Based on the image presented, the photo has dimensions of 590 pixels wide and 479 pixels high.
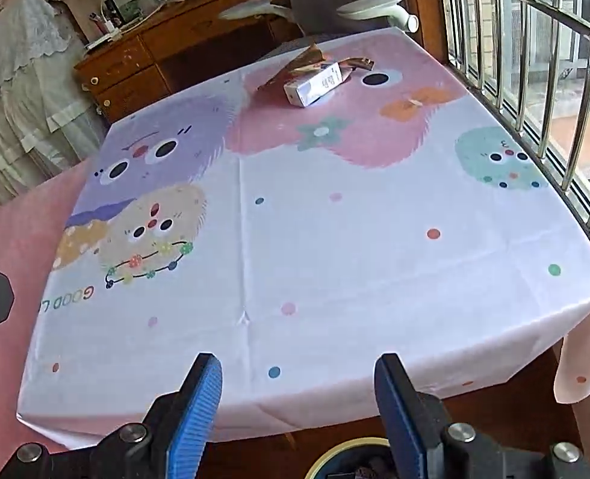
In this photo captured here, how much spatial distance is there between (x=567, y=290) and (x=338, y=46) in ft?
2.142

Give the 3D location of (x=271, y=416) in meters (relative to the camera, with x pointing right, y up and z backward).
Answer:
(-0.023, -0.167, -0.324)

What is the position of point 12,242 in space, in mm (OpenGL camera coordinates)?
(-873, 7, -905)

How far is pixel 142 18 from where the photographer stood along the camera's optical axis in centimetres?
154.7

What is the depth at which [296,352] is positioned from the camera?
31.8 cm

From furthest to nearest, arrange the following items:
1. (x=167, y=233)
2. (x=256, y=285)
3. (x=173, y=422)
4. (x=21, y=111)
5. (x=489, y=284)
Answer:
(x=21, y=111) → (x=167, y=233) → (x=256, y=285) → (x=489, y=284) → (x=173, y=422)

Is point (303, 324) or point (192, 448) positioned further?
point (303, 324)

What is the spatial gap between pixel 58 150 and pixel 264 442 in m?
1.781

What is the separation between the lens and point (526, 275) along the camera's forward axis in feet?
0.964

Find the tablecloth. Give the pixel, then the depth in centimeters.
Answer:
(369, 256), 35.8 centimeters

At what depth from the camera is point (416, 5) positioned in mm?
1063

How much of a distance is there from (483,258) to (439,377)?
0.388ft

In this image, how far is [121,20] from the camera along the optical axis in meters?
1.728

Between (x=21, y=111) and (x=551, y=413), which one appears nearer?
(x=551, y=413)

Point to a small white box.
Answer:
[312,85]

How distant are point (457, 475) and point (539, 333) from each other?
286 millimetres

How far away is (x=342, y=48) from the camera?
0.699 m

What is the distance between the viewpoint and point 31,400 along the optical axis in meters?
0.365

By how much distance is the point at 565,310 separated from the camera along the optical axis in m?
0.262
